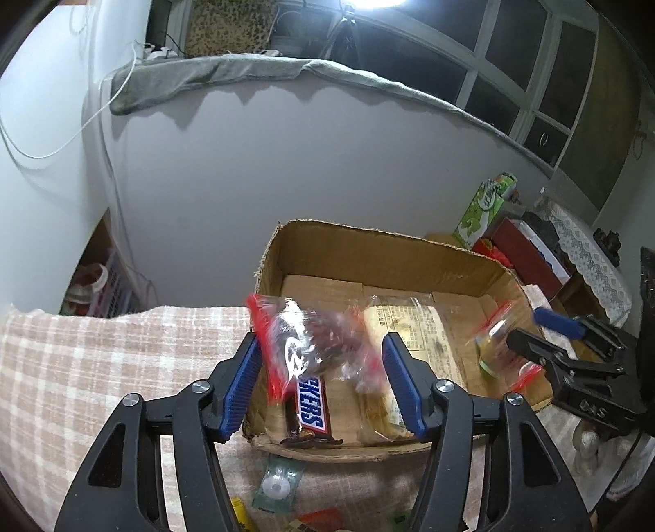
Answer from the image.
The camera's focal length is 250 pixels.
<question>Which is farther away in this picture, point (364, 219) or point (272, 199)?</question>
<answer>I'd go with point (364, 219).</answer>
<question>Which of these is closer to the viewer: point (355, 180) or point (123, 353)?</question>
<answer>Should be point (123, 353).</answer>
<question>What's the camera depth reading for point (275, 276)? Round it.</question>
<answer>Approximately 21 centimetres.</answer>
<question>What's the distance from my viewpoint to point (249, 122)? Round it.</question>
<answer>I'd say 43 centimetres.</answer>
<question>Estimate depth: point (448, 174). Round it.</question>
<answer>It's about 65 centimetres away.</answer>
<question>Give an estimate of the distance between point (272, 199) and point (364, 219). Round it.</question>
<answer>About 27 centimetres.</answer>
